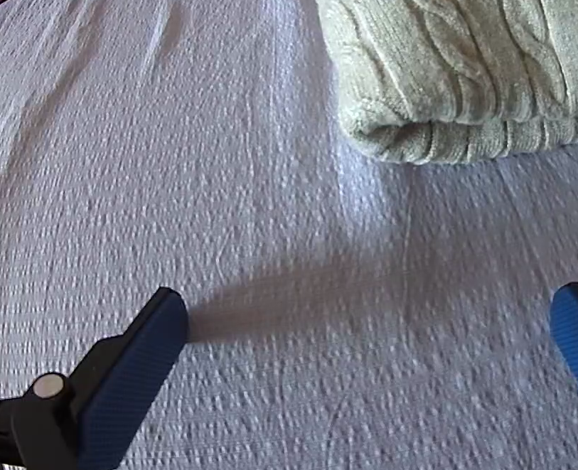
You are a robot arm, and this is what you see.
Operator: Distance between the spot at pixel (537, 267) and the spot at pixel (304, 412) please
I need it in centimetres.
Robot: Around 7.5 cm, point to point.
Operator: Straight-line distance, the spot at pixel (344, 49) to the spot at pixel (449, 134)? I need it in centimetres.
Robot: They're about 3.9 cm apart.
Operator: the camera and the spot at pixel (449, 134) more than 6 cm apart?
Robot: yes
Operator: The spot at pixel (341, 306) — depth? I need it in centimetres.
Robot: Estimated at 11.6 cm.
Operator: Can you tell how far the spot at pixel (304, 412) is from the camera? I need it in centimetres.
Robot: 10.6 cm or so.
